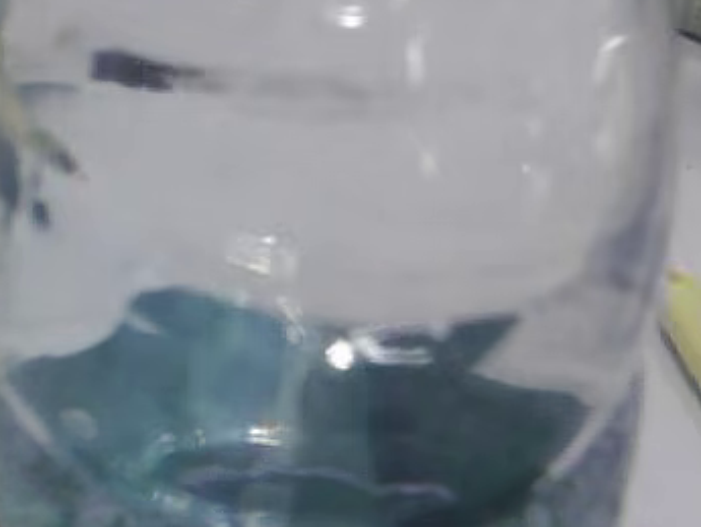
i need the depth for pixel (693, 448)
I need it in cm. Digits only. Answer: 24.2
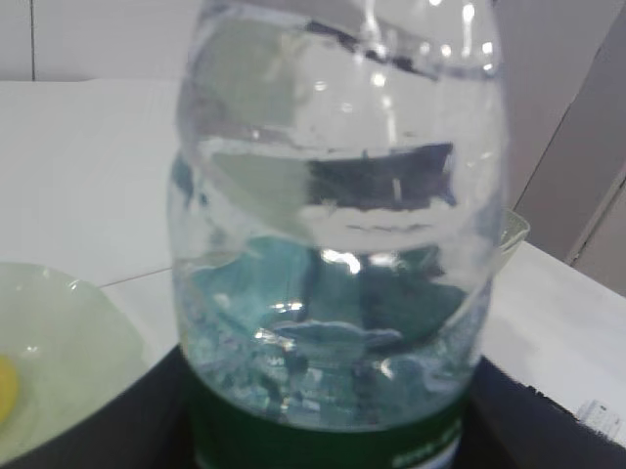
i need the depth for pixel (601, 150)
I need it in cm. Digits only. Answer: 157.5
